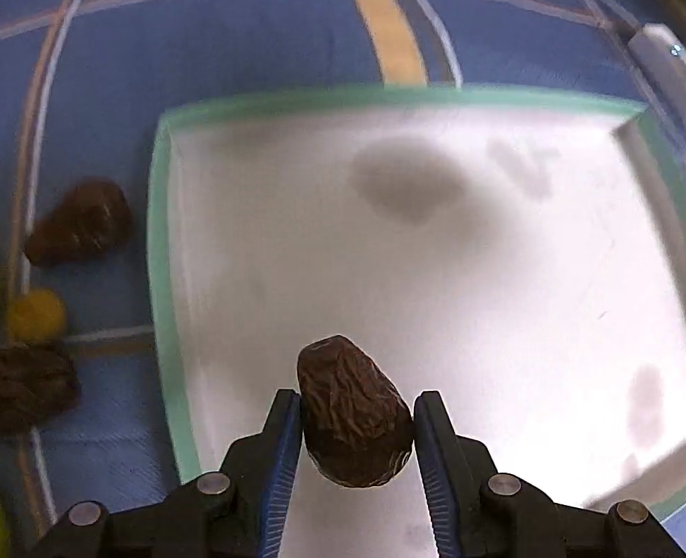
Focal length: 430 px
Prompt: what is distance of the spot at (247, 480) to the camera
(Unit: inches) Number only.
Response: 3.1

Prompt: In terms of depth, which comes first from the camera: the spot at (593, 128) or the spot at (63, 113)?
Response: spot at (63, 113)

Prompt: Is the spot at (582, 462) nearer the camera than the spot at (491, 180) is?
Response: Yes.

